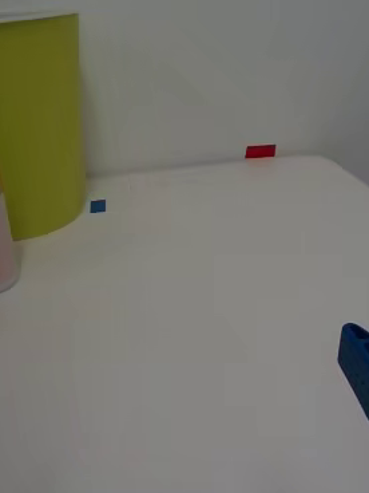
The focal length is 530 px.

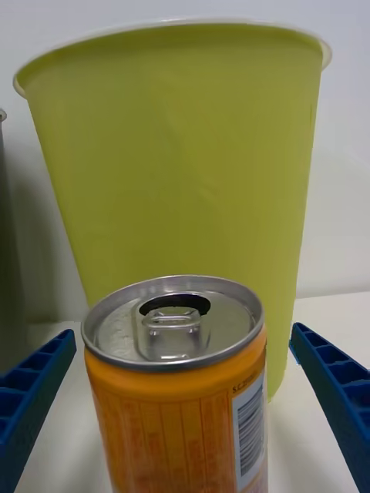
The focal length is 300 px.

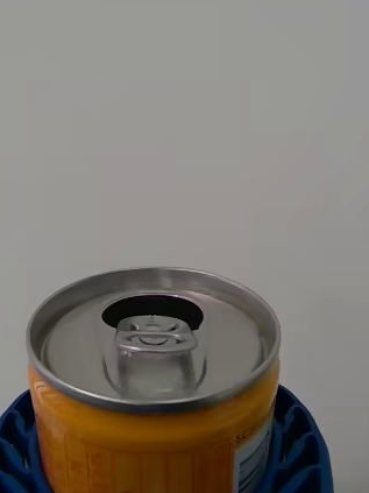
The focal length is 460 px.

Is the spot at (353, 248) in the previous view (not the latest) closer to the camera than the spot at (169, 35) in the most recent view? No.
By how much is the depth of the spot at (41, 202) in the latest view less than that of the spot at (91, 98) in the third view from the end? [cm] 35.5 centimeters.
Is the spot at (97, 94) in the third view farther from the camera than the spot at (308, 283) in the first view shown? No.
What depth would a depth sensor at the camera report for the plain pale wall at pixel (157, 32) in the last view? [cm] 26.2 centimeters.
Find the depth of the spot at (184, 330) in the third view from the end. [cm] 41.9 centimeters.
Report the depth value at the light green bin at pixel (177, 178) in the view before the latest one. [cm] 14.7 centimeters.
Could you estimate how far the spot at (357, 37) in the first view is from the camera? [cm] 69.8 centimeters.
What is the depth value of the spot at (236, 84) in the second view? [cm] 13.5 centimeters.
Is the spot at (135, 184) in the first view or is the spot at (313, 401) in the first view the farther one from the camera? The spot at (135, 184) in the first view.
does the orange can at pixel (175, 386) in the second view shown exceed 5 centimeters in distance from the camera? Yes.
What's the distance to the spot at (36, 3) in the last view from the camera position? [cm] 28.2 centimeters.
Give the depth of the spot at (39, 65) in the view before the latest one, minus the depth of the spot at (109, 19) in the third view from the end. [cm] -49.3 centimeters.
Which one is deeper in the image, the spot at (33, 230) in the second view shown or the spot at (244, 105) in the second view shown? The spot at (33, 230) in the second view shown.
